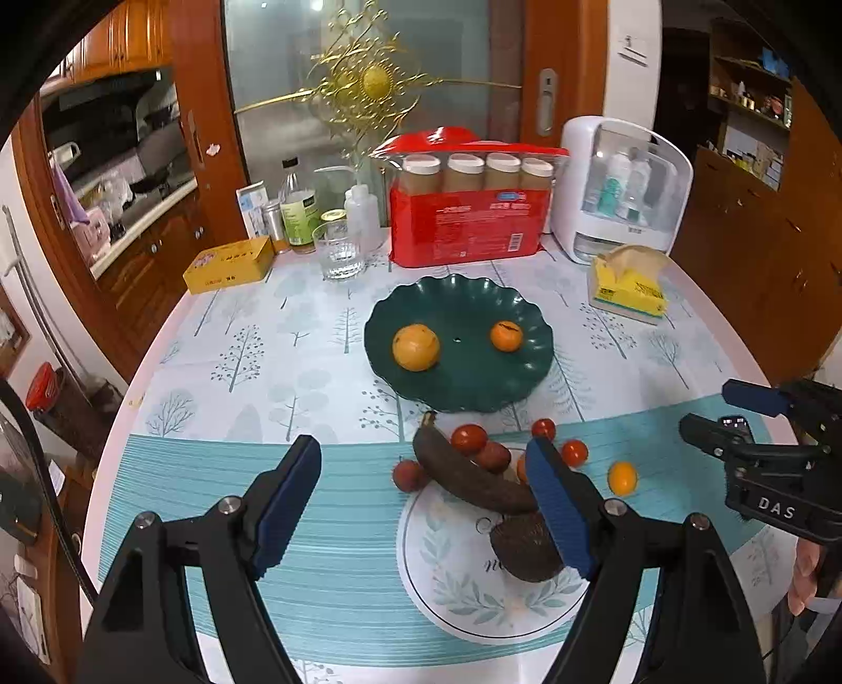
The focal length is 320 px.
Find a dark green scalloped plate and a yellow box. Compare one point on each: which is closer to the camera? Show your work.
Dark green scalloped plate: at (472, 376), depth: about 37.7 cm
Yellow box: at (241, 262), depth: about 51.4 cm
Compare the depths: 37.7 < 51.4
Answer: dark green scalloped plate
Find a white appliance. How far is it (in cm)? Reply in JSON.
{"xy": [624, 183], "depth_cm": 48.1}
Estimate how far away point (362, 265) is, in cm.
53.7
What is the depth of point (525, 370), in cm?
37.5
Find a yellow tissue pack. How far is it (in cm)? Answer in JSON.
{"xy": [624, 285], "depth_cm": 42.8}
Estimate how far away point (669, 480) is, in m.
0.270
